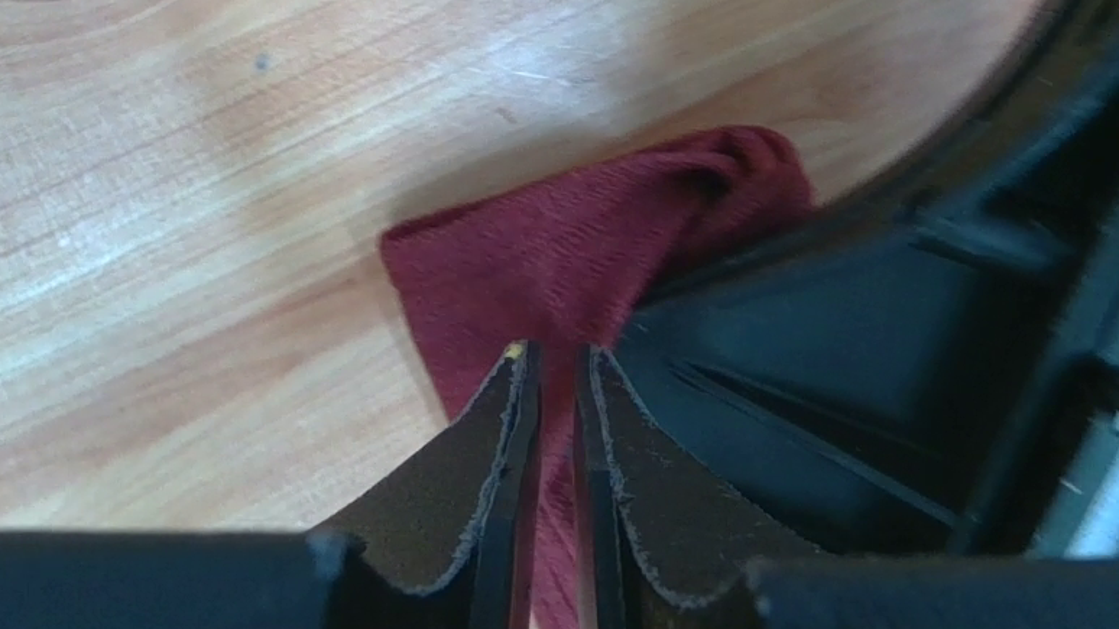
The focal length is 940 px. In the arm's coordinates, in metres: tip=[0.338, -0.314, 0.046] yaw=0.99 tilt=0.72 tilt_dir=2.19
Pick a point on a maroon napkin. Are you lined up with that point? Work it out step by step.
Maroon napkin: at (558, 255)
Going straight down, the gripper lands at: (521, 330)
Offset right in the picture ≈ 0.006 m
Offset up in the picture ≈ 0.014 m
Picture right, in the arm's axes = (cos(yaw), sin(yaw)) = (cos(0.99), sin(0.99)) = (0.549, 0.836)
Picture up, in the arm's axes = (-sin(yaw), cos(yaw)) = (-0.836, 0.549)
Move = offset right × picture right + offset up × picture up = 0.006 × (0.549, 0.836) + 0.014 × (-0.836, 0.549) = (-0.008, 0.013) m
New position = tip + move = (0.338, -0.314) + (-0.008, 0.013) = (0.330, -0.301) m
Distance to move = √((-0.008)² + 0.013²) = 0.015 m
Lined up (within 0.02 m)? 0.015 < 0.02, so yes
